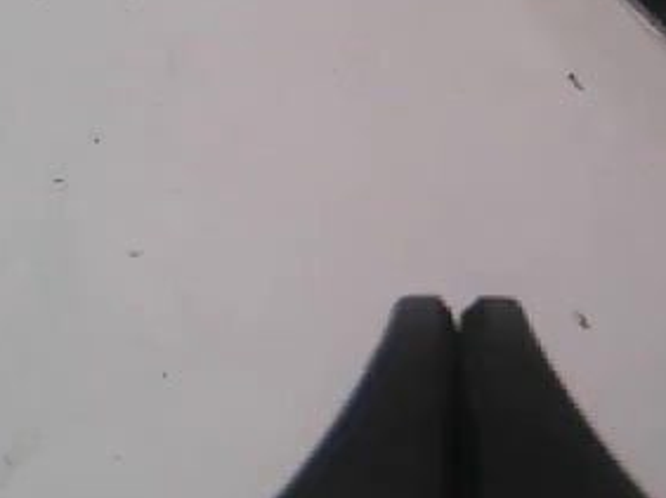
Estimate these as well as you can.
Okay, the surface at column 431, row 24 versus the surface at column 102, row 496: which one's closer to the camera? Tell me briefly.
=> The surface at column 102, row 496.
Between the surface at column 546, row 114 and the surface at column 426, row 409, which is nearer the lens? Tell me briefly.
=> The surface at column 426, row 409 sits closer.
What's nearer the camera in this picture, the surface at column 482, row 359 or the surface at column 194, row 48? Tell me briefly.
=> The surface at column 482, row 359 is nearer.
Please compute the straight-line distance between the surface at column 482, row 359 and the surface at column 194, row 48. Tell me briefly.
=> I'd say 261mm.
